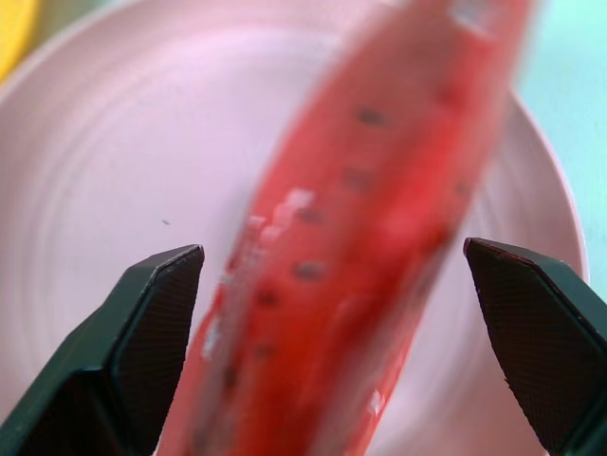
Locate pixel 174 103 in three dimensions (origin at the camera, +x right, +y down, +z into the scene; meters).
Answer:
(-0.049, -0.050, 0.149)

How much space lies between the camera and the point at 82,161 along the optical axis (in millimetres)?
142

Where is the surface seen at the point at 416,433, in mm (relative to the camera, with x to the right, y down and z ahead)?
(40, 70, 126)

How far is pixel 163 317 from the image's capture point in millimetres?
74

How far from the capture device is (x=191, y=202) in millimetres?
145

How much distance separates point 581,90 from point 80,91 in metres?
0.201

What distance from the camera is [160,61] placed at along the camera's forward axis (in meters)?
0.147

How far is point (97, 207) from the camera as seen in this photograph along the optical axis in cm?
14.0

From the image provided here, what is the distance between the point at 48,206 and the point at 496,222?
168 millimetres

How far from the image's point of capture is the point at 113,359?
0.059 meters

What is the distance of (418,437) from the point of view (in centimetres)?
12.5

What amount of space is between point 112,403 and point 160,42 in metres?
0.135

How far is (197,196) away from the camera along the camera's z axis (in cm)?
14.6

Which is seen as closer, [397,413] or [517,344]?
[517,344]

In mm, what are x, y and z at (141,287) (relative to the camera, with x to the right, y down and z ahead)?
(-30, 11, 71)

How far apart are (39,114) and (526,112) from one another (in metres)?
0.182

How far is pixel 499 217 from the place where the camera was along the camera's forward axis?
0.461 ft

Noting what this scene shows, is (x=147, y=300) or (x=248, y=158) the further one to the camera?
(x=248, y=158)

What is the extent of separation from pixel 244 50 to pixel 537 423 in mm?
155

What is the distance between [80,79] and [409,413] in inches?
6.69

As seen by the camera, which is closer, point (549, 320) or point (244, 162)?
point (549, 320)
